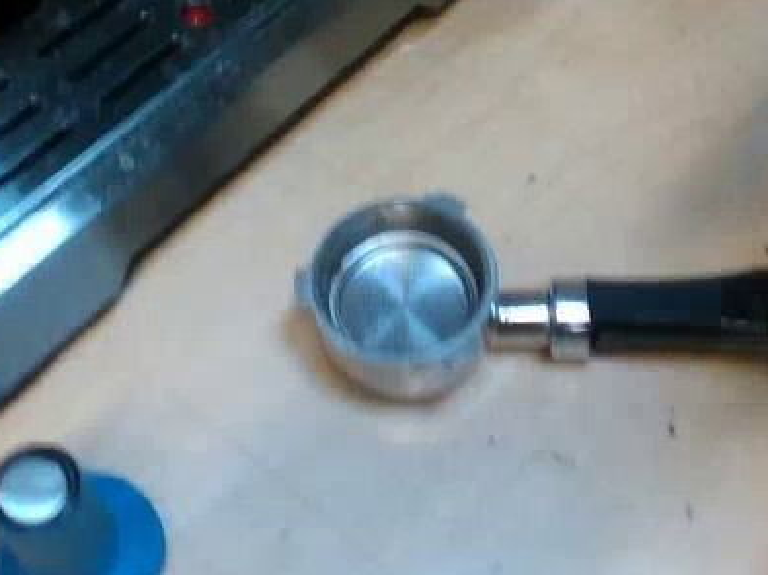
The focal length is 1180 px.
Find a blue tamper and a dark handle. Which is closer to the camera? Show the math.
Blue tamper: pixel (78, 550), depth: about 32.3 cm
Dark handle: pixel (759, 312), depth: about 37.4 cm
Compare the depths: 32.3 < 37.4
Answer: blue tamper
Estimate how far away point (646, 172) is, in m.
0.439
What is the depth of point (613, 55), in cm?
47.0
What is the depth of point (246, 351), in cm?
40.2
